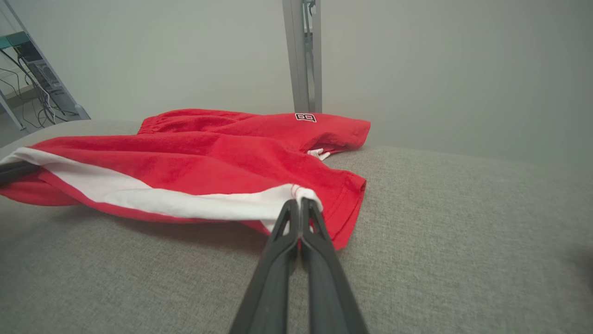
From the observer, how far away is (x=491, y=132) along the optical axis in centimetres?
43.5

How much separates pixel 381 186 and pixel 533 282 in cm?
11.7

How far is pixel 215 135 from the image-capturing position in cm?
24.0

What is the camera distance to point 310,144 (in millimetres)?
259

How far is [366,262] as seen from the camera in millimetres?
152

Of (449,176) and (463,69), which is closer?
(449,176)

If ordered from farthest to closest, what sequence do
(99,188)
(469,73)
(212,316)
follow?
1. (469,73)
2. (99,188)
3. (212,316)

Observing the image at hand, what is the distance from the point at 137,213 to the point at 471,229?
0.803ft

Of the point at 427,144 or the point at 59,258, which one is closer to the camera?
the point at 59,258

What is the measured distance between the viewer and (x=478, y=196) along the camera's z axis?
18.7cm

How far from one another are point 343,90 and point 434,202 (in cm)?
38.1

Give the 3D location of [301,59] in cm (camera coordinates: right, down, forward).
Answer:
(1.0, -27.1, 48.7)

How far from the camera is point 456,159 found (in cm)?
23.3

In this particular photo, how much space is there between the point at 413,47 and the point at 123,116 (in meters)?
0.928

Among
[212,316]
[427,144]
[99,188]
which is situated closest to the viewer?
[212,316]

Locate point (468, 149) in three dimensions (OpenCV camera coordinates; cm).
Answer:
(35.8, -7.8, 47.1)

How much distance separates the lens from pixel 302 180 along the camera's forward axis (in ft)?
0.680

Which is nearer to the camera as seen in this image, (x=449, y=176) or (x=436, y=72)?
(x=449, y=176)

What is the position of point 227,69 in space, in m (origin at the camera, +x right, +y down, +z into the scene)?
(-0.169, -0.285, 0.556)

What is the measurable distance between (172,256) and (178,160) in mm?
81

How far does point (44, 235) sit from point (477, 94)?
645 millimetres

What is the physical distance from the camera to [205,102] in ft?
2.104

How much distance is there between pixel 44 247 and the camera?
0.201m
